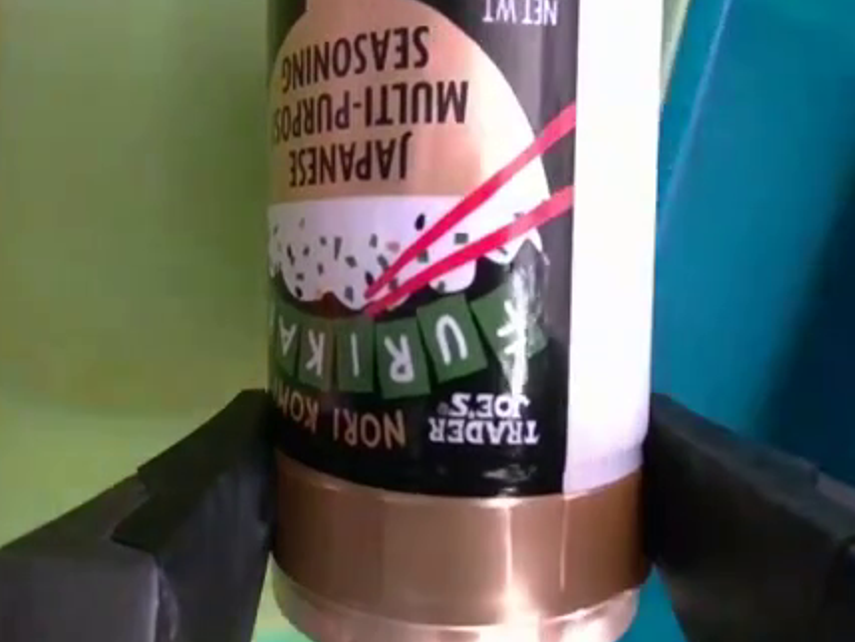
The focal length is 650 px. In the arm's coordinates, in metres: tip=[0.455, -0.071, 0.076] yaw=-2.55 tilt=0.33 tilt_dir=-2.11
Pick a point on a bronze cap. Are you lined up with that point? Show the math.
Bronze cap: pixel (443, 557)
Going straight down, the gripper lands at: (456, 418)
Error right in the picture ≈ -0.014 m
Error up in the picture ≈ -0.005 m
Picture right, in the arm's axes = (cos(yaw), sin(yaw)) = (cos(-2.55), sin(-2.55)) = (-0.830, -0.558)
Picture up, in the arm's axes = (-sin(yaw), cos(yaw)) = (0.558, -0.830)
Move = error right × picture right + error up × picture up = -0.014 × (-0.830, -0.558) + (-0.005) × (0.558, -0.830) = (0.009, 0.012) m
Goal = tip + move = (0.455, -0.071) + (0.009, 0.012) = (0.464, -0.059) m
Distance to move = √(0.009² + 0.012²) = 0.015 m
Lined up (within 0.02 m)? 0.015 < 0.02, so yes
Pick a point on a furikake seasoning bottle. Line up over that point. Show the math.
Furikake seasoning bottle: pixel (457, 206)
Going straight down, the gripper lands at: (456, 418)
Error right in the picture ≈ -0.010 m
Error up in the picture ≈ 0.037 m
Picture right, in the arm's axes = (cos(yaw), sin(yaw)) = (cos(-2.55), sin(-2.55)) = (-0.830, -0.558)
Picture up, in the arm's axes = (-sin(yaw), cos(yaw)) = (0.558, -0.830)
Move = error right × picture right + error up × picture up = -0.010 × (-0.830, -0.558) + 0.037 × (0.558, -0.830) = (0.029, -0.025) m
Goal = tip + move = (0.455, -0.071) + (0.029, -0.025) = (0.484, -0.096) m
Distance to move = √(0.029² + (-0.025)²) = 0.038 m
Already lined up (within 0.02 m)? 0.038 ≥ 0.02, so no
